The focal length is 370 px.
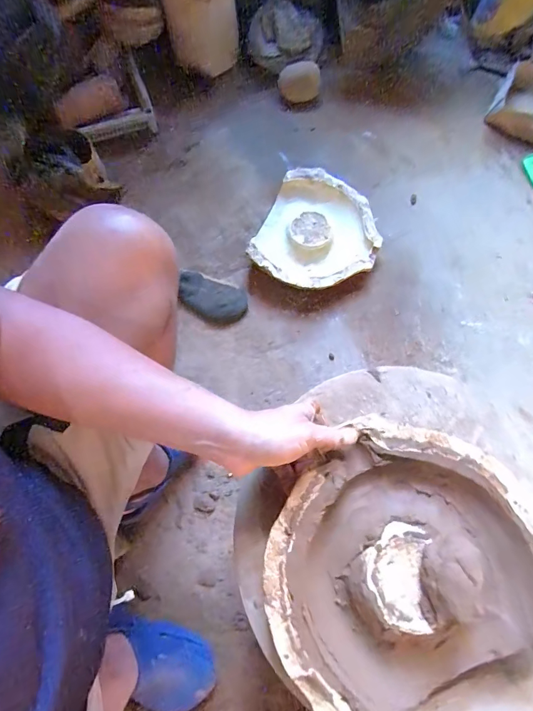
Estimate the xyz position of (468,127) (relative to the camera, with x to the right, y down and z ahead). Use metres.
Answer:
(0.515, -0.579, 0.936)

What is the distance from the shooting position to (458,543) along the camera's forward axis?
1.133 ft

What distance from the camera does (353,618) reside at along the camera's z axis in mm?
380

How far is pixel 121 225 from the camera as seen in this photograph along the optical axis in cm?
37.1

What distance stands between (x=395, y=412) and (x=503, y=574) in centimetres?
19.5

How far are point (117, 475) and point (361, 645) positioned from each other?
1.076 feet

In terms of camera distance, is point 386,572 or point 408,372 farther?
point 408,372

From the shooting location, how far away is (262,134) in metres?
0.971

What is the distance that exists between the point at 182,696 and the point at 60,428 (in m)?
0.523

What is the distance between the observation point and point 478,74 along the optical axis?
1006mm

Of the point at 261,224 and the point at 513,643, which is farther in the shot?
the point at 261,224

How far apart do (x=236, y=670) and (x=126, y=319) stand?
64.7cm

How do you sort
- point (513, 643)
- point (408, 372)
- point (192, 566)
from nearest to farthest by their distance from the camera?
point (513, 643) → point (408, 372) → point (192, 566)

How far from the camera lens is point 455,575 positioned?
330 millimetres

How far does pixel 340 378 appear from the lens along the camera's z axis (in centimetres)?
48.5

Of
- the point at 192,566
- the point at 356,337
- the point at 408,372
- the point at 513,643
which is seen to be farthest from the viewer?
the point at 356,337

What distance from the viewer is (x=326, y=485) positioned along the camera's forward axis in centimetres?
38.5

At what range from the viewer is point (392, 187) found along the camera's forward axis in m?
0.899

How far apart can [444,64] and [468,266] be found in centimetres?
60.9

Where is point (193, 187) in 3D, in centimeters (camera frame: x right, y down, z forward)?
(-18.8, -43.3, 94.8)

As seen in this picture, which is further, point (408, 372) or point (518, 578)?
point (408, 372)

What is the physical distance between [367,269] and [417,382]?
1.257ft

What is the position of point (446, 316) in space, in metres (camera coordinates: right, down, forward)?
(0.396, -0.086, 0.809)
